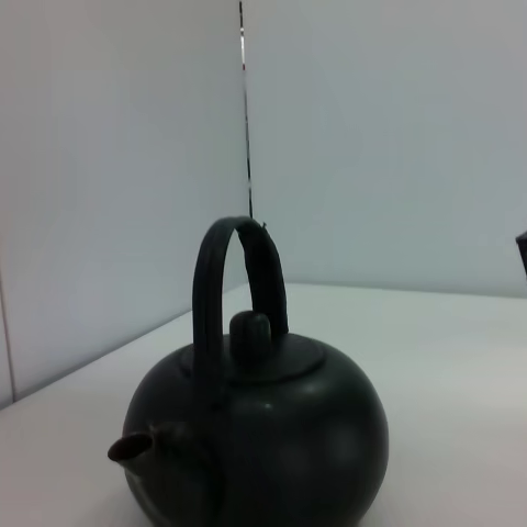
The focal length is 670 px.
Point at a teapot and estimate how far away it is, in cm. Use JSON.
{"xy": [257, 427], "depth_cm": 28.8}
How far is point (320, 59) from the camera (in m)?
0.78
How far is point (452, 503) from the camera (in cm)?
35.0
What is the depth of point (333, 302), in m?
0.74
